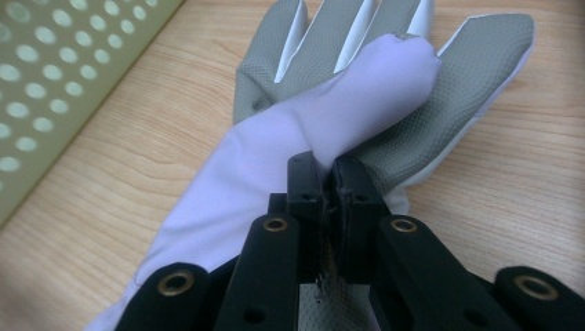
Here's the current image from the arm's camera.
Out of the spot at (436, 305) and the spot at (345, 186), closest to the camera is the spot at (436, 305).
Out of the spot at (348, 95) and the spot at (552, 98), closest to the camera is the spot at (348, 95).
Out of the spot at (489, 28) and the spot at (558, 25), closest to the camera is the spot at (489, 28).
